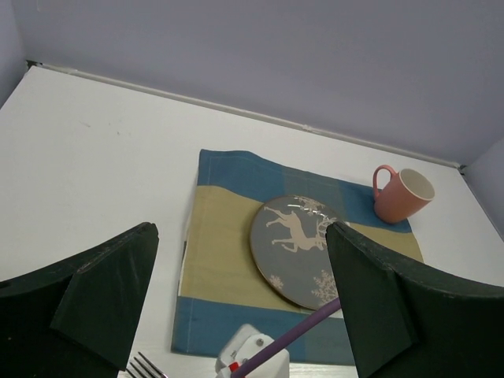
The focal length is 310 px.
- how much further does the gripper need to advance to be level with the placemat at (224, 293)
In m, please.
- 0.08 meters.
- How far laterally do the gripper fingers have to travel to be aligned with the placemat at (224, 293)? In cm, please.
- 3 centimeters to the left.
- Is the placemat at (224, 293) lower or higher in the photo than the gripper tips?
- Lower.
